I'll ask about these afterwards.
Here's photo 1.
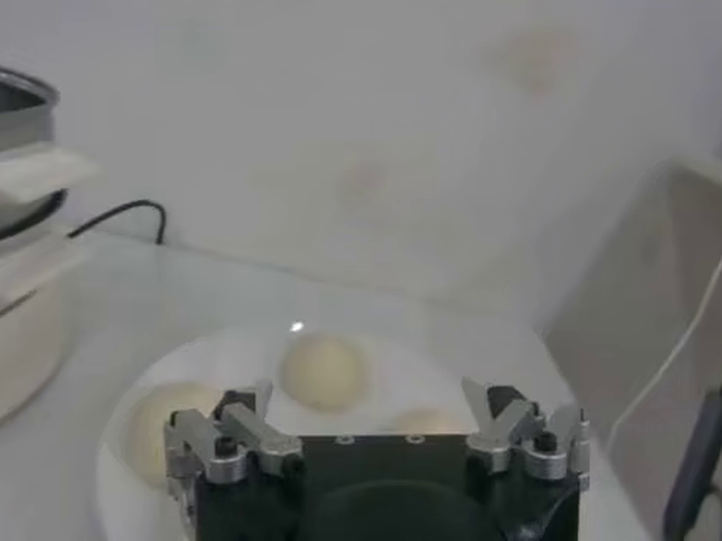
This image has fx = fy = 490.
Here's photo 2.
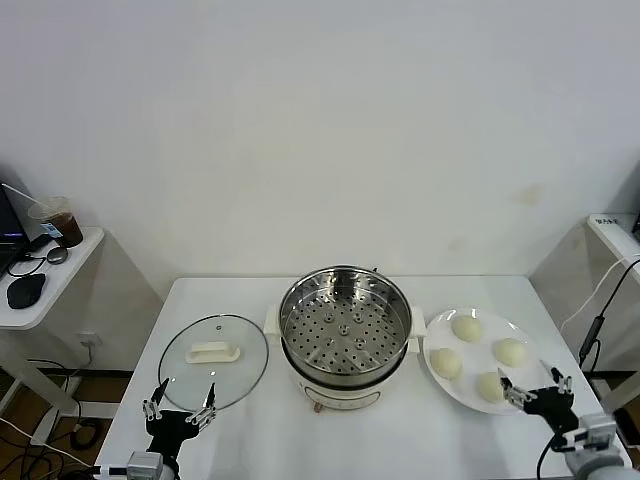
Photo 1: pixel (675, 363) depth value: 692 millimetres.
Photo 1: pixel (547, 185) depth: 606 millimetres.
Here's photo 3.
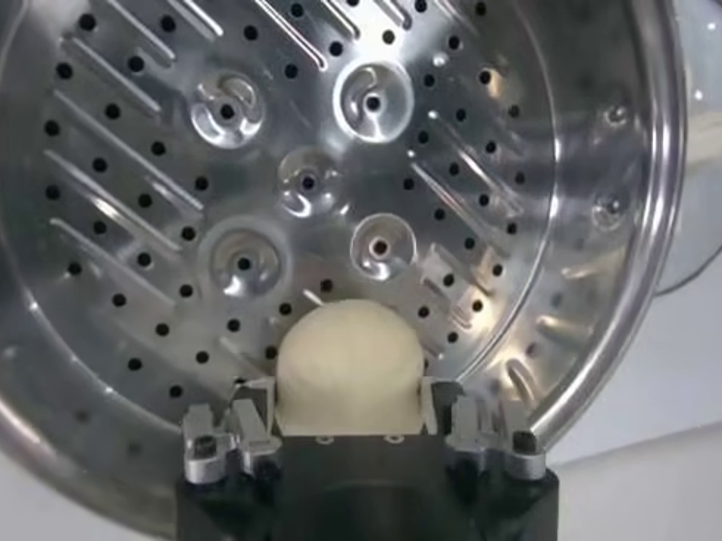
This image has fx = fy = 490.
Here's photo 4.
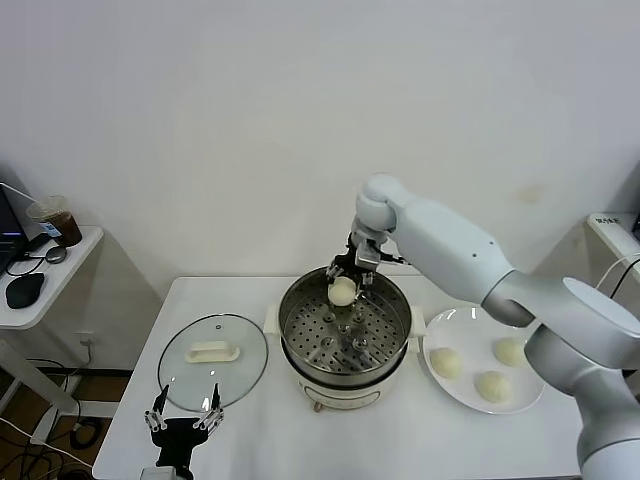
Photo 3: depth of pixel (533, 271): 274 millimetres.
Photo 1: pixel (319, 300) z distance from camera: 607 millimetres.
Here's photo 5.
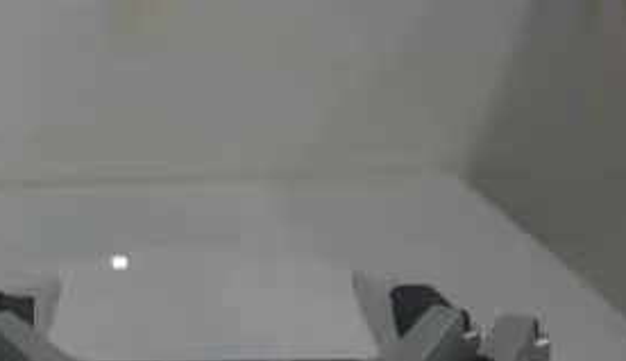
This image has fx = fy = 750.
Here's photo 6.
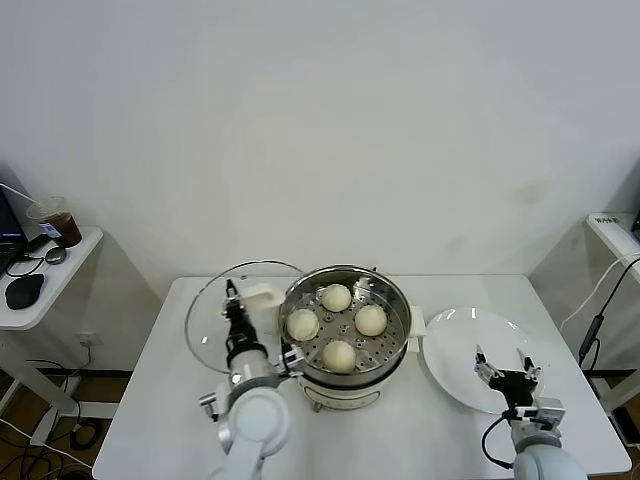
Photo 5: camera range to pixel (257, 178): 616 millimetres.
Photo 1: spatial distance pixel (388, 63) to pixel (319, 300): 290 millimetres.
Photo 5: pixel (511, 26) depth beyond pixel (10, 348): 479 millimetres.
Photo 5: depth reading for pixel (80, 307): 392 millimetres.
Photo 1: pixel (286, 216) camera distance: 633 millimetres.
